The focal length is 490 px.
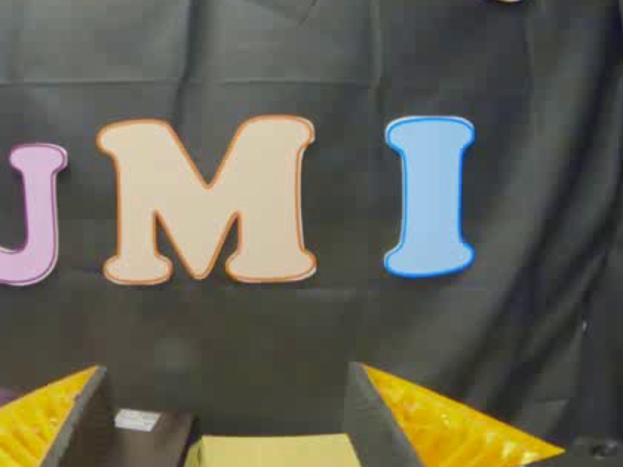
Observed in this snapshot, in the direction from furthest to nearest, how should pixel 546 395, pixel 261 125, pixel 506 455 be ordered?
pixel 546 395, pixel 261 125, pixel 506 455

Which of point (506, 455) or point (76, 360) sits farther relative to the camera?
point (76, 360)

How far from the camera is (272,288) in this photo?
0.801 m

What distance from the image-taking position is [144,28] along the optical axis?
0.749 m

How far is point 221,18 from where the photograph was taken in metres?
0.756

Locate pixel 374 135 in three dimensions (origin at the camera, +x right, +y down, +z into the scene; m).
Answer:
(0.107, -0.183, 0.787)

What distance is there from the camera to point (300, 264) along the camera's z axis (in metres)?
0.798

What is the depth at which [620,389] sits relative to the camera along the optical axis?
77.5 centimetres

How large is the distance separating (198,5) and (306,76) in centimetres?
24.9

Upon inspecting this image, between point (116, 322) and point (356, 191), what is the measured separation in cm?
48.7

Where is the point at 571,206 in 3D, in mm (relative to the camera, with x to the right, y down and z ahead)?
(495, -42, 826)

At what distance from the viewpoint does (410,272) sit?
0.809 m

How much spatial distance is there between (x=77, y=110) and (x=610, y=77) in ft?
3.402

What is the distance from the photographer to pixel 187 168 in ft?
2.511

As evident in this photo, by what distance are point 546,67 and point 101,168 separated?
2.772 feet

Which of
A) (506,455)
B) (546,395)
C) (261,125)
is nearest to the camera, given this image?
(506,455)

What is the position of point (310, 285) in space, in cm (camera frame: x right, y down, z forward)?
(0.0, 9.9, 80.6)

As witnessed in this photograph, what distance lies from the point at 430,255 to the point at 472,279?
0.093 metres

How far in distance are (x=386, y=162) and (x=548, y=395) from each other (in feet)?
2.110

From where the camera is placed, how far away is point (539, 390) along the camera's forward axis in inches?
34.14

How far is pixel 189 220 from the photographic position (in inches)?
30.50

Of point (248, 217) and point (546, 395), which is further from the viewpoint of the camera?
point (546, 395)

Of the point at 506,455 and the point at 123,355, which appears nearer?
the point at 506,455
